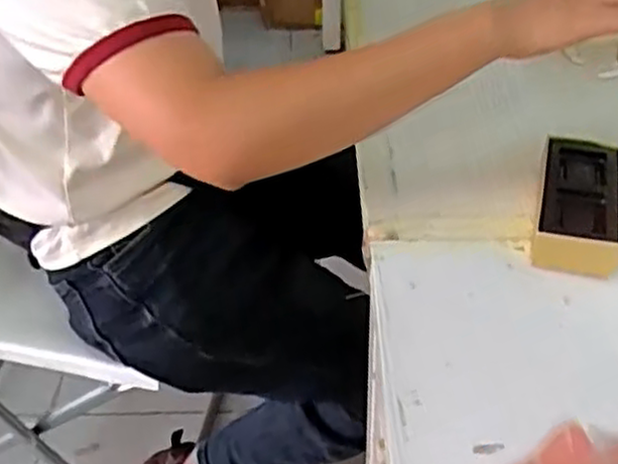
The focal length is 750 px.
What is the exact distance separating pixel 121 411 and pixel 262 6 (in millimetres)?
1475

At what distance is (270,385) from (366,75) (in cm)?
44.2

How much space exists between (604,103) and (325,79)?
1.070ft

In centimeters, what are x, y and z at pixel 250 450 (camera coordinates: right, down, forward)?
(-7.6, 28.3, 97.0)

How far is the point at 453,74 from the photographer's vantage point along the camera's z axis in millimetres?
508

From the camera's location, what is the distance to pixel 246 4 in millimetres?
2347

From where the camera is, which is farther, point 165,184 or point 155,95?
point 165,184

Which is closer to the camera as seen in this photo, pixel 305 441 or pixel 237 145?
pixel 237 145

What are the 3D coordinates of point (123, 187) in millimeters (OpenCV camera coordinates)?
(-181, -44, 736)

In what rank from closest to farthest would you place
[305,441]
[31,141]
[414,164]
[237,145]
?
[237,145] → [414,164] → [31,141] → [305,441]

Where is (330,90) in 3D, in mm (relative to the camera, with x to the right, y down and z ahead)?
(14, -91, 481)

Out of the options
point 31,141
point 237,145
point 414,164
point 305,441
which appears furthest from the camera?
point 305,441

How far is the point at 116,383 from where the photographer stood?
0.833m

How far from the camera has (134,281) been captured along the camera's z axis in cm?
75.6

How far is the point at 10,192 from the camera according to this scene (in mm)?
770

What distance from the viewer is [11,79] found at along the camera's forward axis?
2.201ft

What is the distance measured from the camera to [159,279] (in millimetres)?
753

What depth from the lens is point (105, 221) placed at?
740 mm

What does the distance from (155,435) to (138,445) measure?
34 mm

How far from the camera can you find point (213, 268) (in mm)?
765

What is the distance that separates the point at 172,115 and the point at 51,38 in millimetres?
107

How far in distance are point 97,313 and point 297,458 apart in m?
0.346

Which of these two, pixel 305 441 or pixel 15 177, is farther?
pixel 305 441
